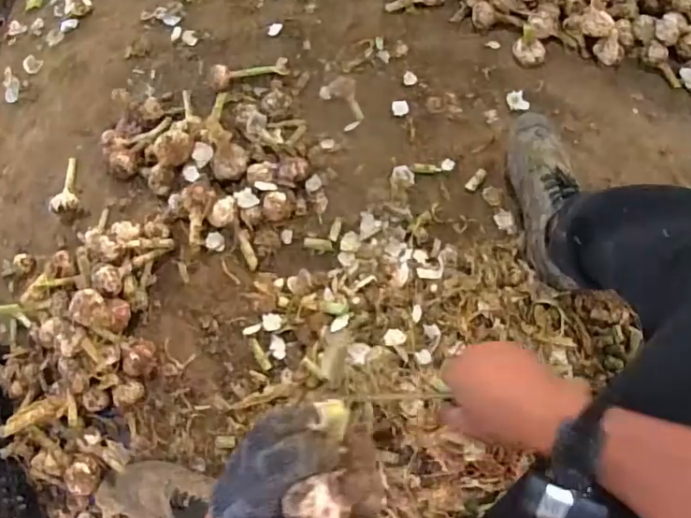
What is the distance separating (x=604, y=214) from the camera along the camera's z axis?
0.603m

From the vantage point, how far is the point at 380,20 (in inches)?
35.82

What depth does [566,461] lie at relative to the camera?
1.232 ft

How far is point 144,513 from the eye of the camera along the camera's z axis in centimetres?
71.9

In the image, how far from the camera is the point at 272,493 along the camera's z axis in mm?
352

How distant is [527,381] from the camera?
422 mm

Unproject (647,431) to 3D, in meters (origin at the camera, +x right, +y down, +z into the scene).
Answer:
(0.213, 0.113, 0.350)

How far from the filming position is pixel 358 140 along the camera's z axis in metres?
0.890

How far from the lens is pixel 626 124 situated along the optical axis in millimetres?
798

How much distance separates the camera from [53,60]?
1029 mm
